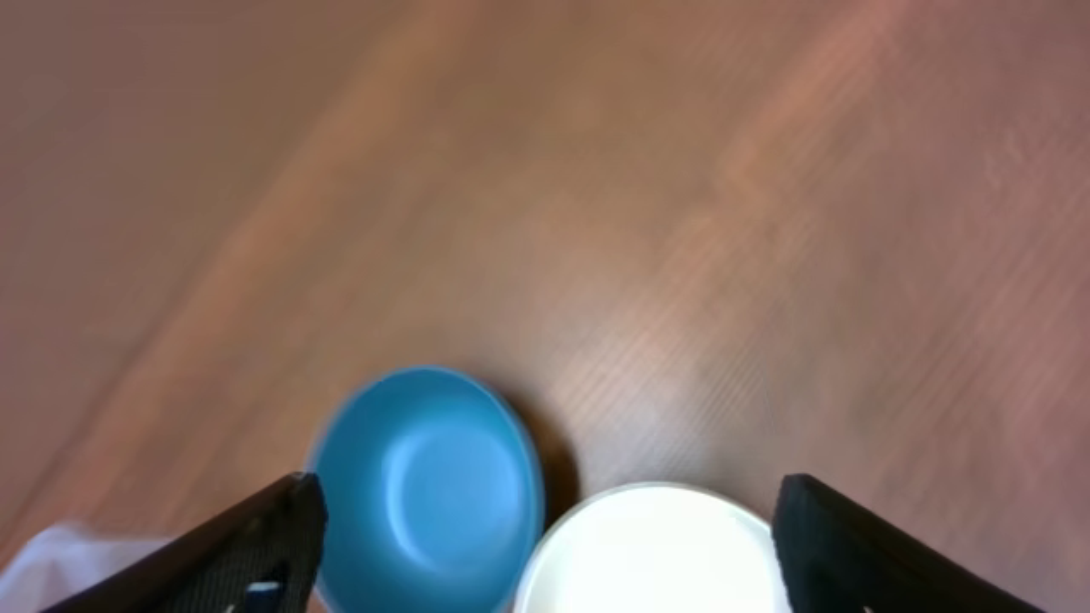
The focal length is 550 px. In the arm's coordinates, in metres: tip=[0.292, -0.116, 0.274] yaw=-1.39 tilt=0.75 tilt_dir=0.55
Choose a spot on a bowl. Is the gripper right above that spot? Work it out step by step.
Bowl: pixel (426, 467)
Going straight down, the gripper lands at: (681, 467)
Offset right in the image ≈ -0.186 m
Offset up in the image ≈ -0.003 m
Image right, in the arm's axes = (cos(yaw), sin(yaw)) = (cos(-1.39), sin(-1.39)) = (0.180, -0.984)
Image up, in the arm's axes = (-sin(yaw), cos(yaw)) = (0.984, 0.180)
Move = offset right × image right + offset up × image up = -0.186 × (0.180, -0.984) + (-0.003) × (0.984, 0.180) = (-0.036, 0.182) m
New position = tip + move = (0.292, -0.116) + (-0.036, 0.182) = (0.256, 0.066) m
Distance to move = √((-0.036)² + 0.182²) = 0.186 m
Lined up (within 0.02 m)? 0.186 ≥ 0.02, so no
